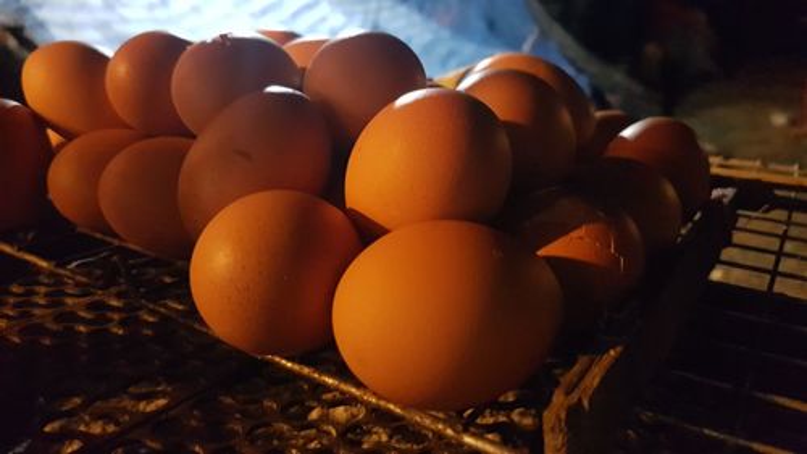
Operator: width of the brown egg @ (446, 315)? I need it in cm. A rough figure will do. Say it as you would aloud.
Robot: four centimetres
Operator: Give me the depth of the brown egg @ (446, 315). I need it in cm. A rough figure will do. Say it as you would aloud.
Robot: twenty-one centimetres
